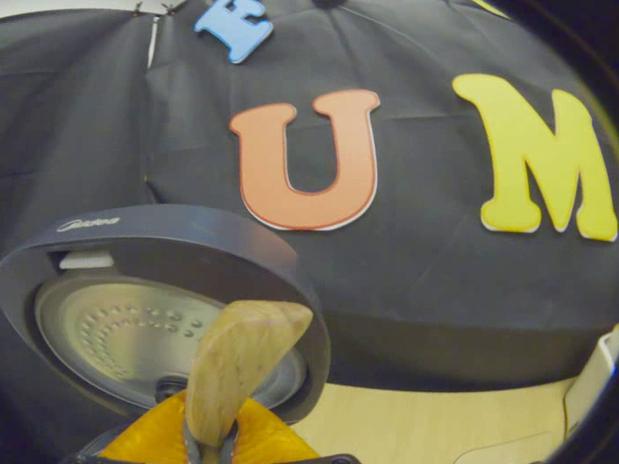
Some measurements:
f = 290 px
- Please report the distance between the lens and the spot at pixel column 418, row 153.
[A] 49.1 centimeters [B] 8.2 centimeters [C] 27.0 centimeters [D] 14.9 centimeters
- A
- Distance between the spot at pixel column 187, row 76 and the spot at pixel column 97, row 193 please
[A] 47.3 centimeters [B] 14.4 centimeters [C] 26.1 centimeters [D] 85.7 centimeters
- A
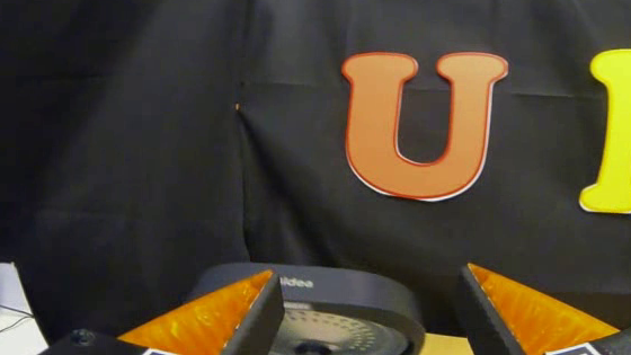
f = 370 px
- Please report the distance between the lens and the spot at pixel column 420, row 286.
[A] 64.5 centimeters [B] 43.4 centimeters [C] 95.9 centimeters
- A
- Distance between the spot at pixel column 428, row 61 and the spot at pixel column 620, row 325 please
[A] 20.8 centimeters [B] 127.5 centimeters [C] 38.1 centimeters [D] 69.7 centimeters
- D
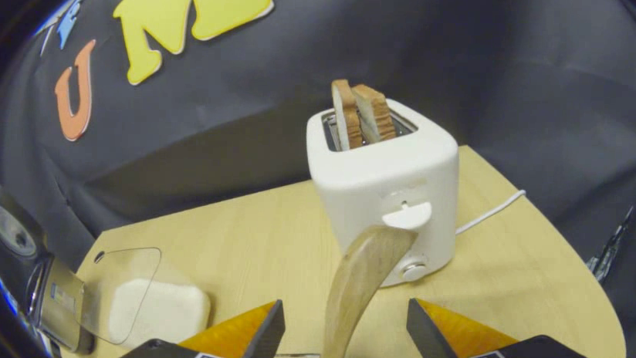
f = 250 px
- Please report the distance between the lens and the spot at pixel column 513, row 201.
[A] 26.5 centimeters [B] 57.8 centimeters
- A
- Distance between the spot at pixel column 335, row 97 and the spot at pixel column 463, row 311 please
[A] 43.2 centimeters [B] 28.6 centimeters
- B
